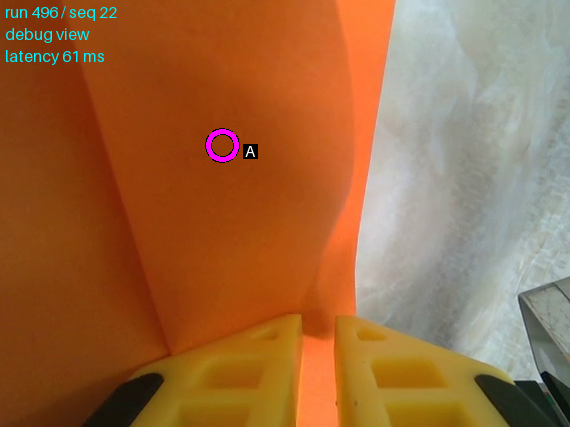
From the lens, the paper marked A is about sixty-four millimetres away.
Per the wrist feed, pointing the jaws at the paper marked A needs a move up.
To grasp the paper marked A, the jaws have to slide left.
